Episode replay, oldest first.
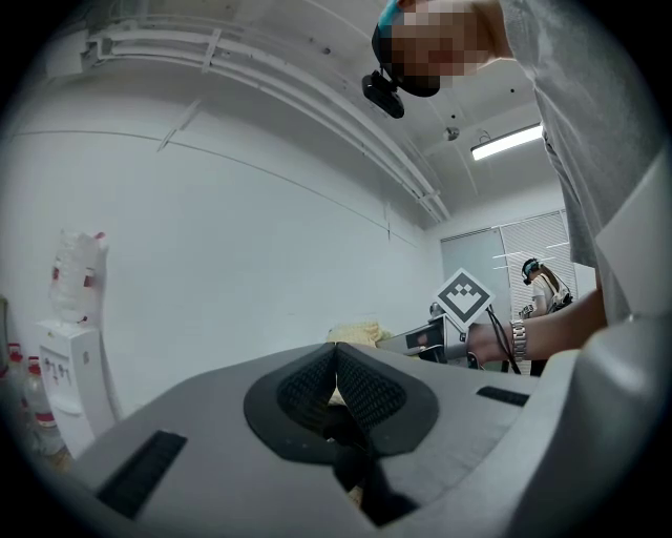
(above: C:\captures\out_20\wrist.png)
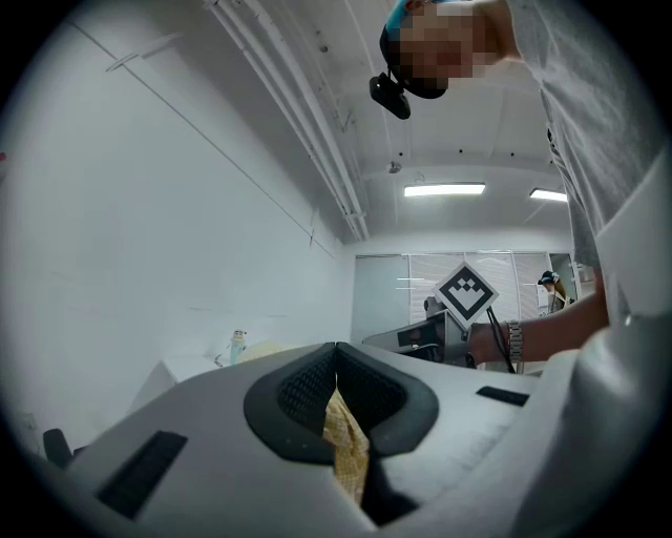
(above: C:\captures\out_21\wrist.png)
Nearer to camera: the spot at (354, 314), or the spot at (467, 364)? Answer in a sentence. In the depth comparison of the spot at (354, 314) and the spot at (467, 364), the closer one is the spot at (467, 364).
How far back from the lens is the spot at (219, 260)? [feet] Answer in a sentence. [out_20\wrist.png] The z-distance from the camera to the spot at (219, 260) is 2.8 ft.
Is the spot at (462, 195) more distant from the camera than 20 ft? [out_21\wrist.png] no
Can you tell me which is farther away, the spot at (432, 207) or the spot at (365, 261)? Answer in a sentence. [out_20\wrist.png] Checking the spot at (432, 207) against the spot at (365, 261), the farther from the camera turns out to be the spot at (432, 207).
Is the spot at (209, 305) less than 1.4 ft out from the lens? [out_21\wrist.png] no
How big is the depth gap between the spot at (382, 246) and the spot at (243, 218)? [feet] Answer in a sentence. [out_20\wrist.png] The camera's distance to the spot at (382, 246) is greater than its distance to the spot at (243, 218) by 3.2 ft.
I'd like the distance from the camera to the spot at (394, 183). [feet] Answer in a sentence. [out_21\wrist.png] Along the camera's viewing axis, the spot at (394, 183) is 6.8 ft out.
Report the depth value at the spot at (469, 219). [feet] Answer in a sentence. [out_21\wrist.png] The spot at (469, 219) lies at roughly 8.8 ft from the camera.
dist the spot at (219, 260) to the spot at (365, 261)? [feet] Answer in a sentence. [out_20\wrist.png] As the crow flies, the spot at (219, 260) to the spot at (365, 261) is 4.4 ft.
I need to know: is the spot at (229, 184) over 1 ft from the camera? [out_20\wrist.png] yes
